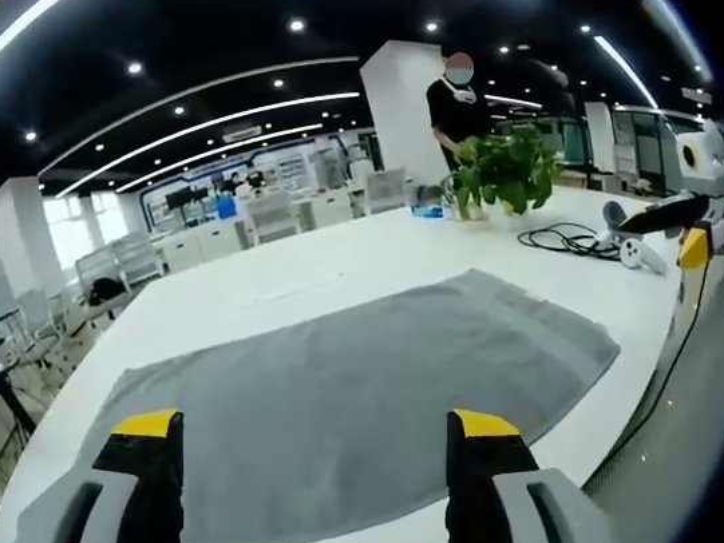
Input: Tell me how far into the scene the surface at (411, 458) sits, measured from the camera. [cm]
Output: Its depth is about 20.9cm.
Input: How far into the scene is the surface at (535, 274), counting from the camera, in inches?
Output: Depth: 19.3in.
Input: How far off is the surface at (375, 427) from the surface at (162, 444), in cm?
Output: They're about 22.5cm apart.
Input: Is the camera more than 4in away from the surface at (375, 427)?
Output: Yes
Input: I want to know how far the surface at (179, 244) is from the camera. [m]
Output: Close to 2.514m.
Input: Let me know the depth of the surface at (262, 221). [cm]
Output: The camera is 279.6cm from the surface at (262, 221).
